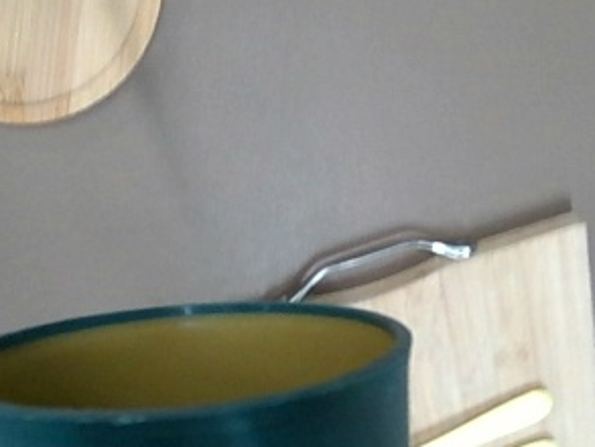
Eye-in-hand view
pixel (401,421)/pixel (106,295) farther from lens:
pixel (106,295)
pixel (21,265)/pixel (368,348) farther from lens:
pixel (21,265)
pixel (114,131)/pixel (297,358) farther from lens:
pixel (114,131)
